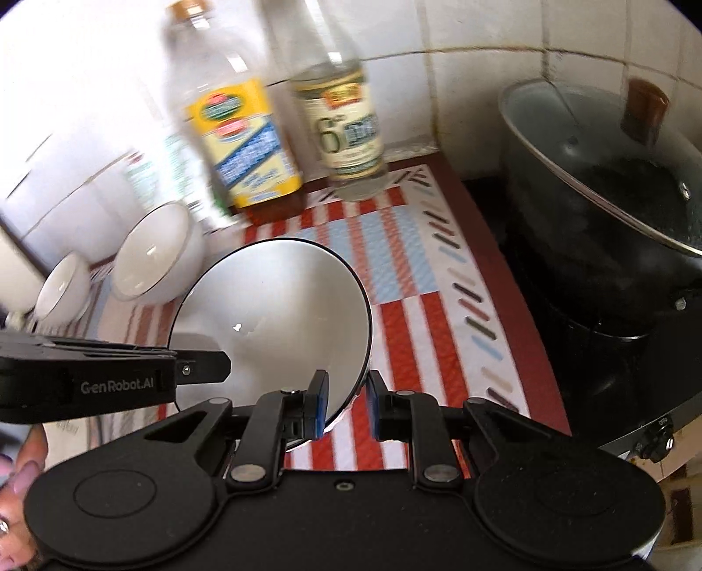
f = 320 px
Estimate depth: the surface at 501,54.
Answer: 25.0 centimetres
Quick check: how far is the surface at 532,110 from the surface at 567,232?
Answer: 13.5 centimetres
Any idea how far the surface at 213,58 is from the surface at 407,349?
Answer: 32.6 centimetres
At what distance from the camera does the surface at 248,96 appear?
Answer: 22.9 centimetres
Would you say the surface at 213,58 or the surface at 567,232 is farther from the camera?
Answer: the surface at 213,58
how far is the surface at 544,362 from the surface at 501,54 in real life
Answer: 32.0 centimetres
